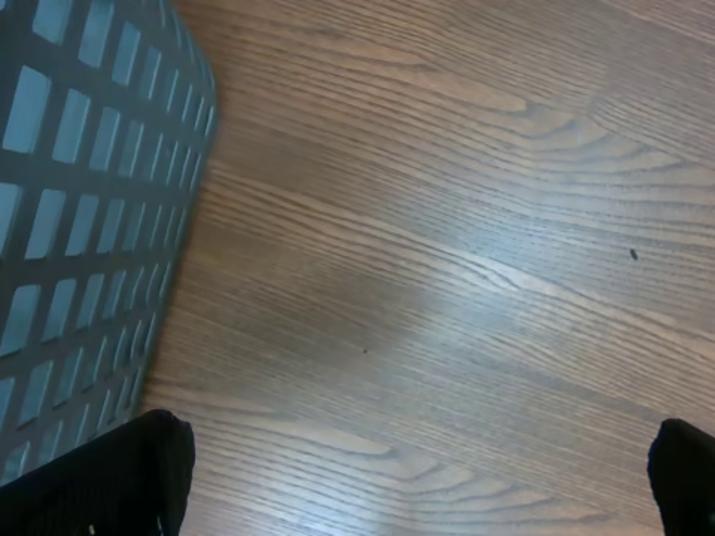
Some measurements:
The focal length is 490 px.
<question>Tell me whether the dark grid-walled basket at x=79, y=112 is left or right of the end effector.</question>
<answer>left</answer>
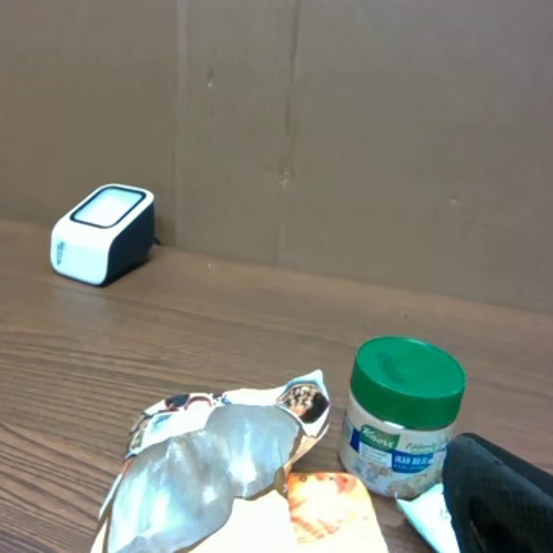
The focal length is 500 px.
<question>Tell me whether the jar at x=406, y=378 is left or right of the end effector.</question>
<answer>right</answer>
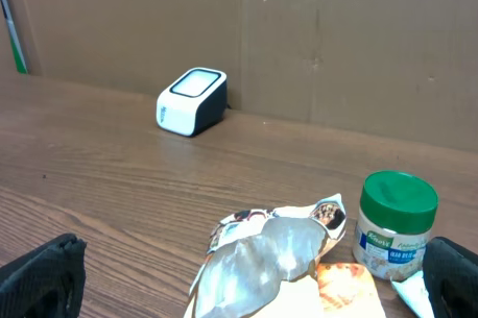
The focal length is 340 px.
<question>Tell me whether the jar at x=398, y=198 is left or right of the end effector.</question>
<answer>right</answer>
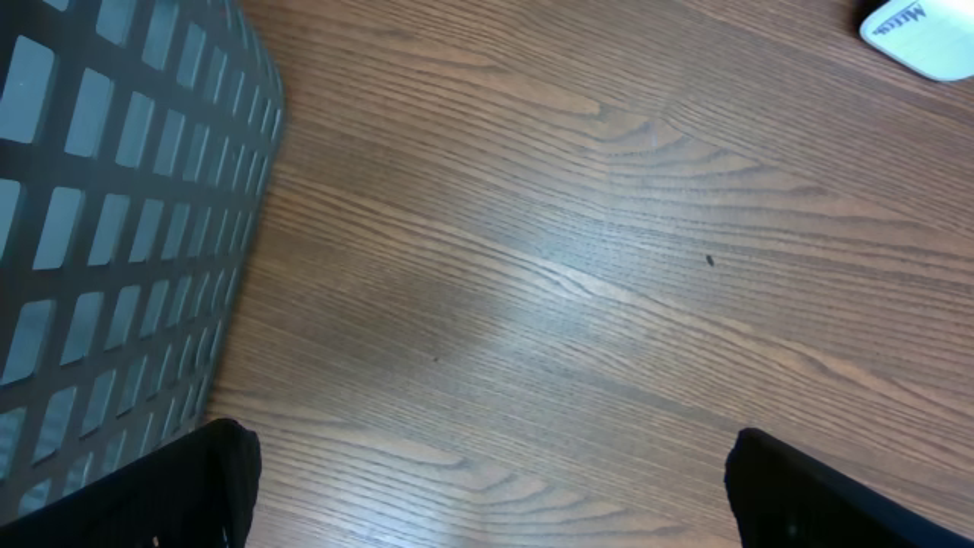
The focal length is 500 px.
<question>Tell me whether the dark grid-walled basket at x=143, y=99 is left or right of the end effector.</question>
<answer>left</answer>
